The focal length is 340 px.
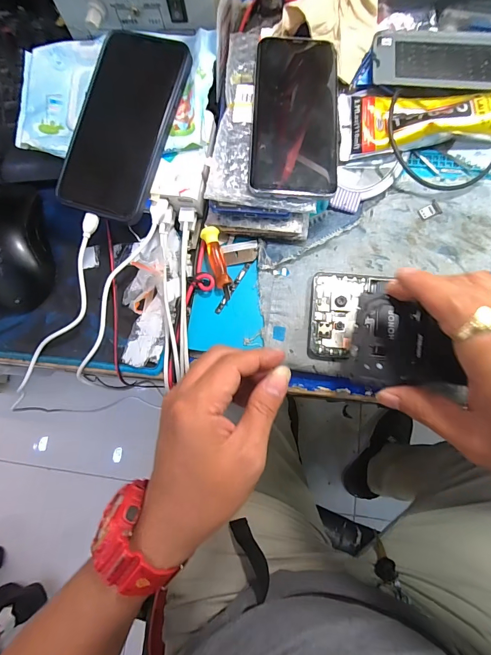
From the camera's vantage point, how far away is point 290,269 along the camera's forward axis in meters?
0.31

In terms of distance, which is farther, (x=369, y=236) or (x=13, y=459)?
(x=13, y=459)

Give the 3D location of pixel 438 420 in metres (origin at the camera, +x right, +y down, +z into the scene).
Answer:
(0.119, 0.057, 0.212)

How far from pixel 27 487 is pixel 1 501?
0.285 feet

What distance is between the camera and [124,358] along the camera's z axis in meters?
0.31

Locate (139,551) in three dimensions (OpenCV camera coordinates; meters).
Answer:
(-0.067, 0.142, 0.218)

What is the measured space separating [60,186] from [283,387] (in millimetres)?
258

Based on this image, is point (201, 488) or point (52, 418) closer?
point (201, 488)

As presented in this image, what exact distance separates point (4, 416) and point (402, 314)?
53.70 inches

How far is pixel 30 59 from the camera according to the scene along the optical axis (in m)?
0.32

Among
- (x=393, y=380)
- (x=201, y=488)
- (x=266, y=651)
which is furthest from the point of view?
(x=266, y=651)

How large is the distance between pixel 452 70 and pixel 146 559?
455 millimetres

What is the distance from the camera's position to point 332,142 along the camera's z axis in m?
0.29

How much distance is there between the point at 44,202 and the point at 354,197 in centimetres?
29.9

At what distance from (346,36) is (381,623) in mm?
548

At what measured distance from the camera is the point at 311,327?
0.29 m

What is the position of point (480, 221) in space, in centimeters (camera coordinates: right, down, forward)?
(20.8, -9.4, 30.4)

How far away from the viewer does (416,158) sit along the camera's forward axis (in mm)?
319

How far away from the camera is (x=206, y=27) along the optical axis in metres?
0.30

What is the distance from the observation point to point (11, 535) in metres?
1.24

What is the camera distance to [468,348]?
7.08 inches

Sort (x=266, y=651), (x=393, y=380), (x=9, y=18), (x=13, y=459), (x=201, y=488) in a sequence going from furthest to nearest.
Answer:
(x=13, y=459), (x=9, y=18), (x=266, y=651), (x=393, y=380), (x=201, y=488)

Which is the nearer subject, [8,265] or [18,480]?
[8,265]
